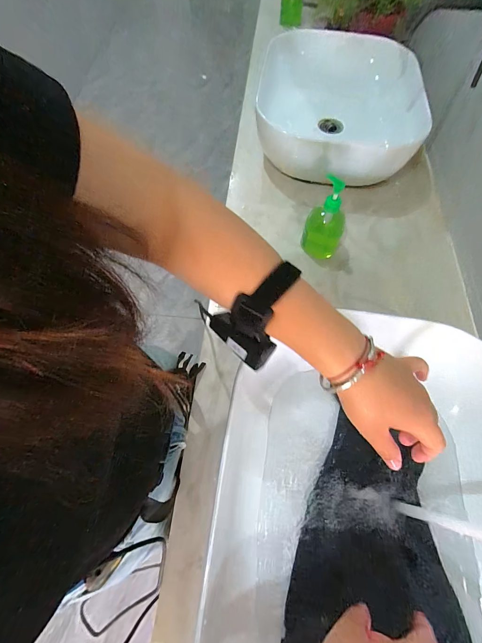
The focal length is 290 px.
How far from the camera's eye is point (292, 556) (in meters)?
0.373

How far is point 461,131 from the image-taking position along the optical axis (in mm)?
660

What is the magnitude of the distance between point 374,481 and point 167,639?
330mm

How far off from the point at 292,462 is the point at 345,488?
0.253 ft

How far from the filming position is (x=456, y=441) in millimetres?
416

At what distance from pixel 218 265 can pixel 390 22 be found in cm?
113.2

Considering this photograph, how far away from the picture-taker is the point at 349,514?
38.8 cm

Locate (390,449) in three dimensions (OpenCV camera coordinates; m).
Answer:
(0.141, 0.119, 0.268)

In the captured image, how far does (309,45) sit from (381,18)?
28.5 centimetres

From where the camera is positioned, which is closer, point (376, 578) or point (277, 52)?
point (376, 578)

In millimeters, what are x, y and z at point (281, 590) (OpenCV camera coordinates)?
(53, 331, 372)

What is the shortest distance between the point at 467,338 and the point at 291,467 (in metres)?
0.309

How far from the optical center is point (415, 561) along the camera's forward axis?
1.190 ft

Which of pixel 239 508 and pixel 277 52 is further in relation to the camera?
pixel 277 52

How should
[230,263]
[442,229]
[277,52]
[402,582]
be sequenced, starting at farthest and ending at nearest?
[277,52], [442,229], [402,582], [230,263]

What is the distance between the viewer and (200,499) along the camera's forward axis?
0.449 metres

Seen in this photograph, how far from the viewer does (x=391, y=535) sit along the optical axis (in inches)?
14.85

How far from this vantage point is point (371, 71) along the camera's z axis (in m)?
0.716

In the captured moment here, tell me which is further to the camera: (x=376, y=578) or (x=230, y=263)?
(x=376, y=578)

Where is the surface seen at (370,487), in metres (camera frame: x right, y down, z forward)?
(0.180, 0.226, 0.397)

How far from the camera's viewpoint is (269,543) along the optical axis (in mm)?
376

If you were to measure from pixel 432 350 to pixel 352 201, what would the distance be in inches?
16.84

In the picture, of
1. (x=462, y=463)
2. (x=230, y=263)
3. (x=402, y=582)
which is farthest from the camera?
(x=462, y=463)
